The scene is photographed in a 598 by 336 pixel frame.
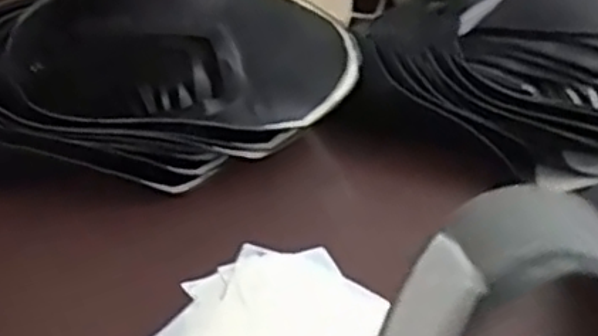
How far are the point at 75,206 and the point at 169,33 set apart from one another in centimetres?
15.0

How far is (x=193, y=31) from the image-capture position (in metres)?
0.62

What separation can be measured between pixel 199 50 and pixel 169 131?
0.12 meters

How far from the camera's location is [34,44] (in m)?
0.58

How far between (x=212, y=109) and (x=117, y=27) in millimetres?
95

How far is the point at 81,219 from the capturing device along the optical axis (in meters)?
0.55

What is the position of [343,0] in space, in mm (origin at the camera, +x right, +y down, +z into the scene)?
(36, -146, 736)

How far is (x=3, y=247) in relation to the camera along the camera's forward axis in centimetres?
55.6

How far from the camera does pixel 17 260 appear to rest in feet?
1.84

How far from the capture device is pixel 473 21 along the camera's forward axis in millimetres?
643

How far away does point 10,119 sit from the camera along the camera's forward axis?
0.51 meters

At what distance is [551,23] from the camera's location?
2.257 feet

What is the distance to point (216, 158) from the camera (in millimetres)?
566

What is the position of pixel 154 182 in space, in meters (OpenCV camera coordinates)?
(-0.098, 0.010, 0.556)

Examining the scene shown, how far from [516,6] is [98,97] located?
0.33 meters

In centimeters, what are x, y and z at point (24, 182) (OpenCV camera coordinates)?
(-18.3, 1.0, 53.7)
